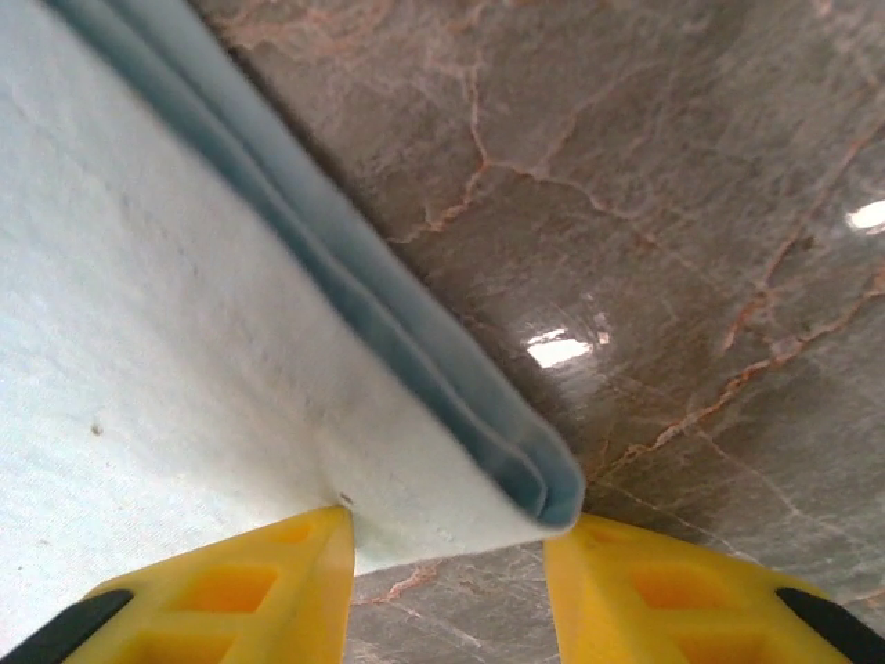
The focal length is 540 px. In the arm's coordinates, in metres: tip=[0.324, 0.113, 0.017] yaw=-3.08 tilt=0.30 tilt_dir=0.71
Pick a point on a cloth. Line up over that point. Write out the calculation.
Cloth: pixel (226, 363)
Spot straight below the gripper: (450, 530)
Error right in the picture ≈ -0.035 m
Error up in the picture ≈ 0.031 m
Picture right, in the arm's axes = (cos(yaw), sin(yaw)) = (cos(-3.08), sin(-3.08)) = (-0.998, -0.062)
Picture up, in the arm's axes = (-sin(yaw), cos(yaw)) = (0.062, -0.998)
Move = error right * picture right + error up * picture up = -0.035 * (-0.998, -0.062) + 0.031 * (0.062, -0.998) = (0.037, -0.029) m
Target = tip + move = (0.324, 0.113) + (0.037, -0.029) = (0.361, 0.084) m
Length of the move = sqrt(0.037^2 + (-0.029)^2) = 0.047 m
Lined up before moving (within 0.02 m)? 0.047 >= 0.02, so no
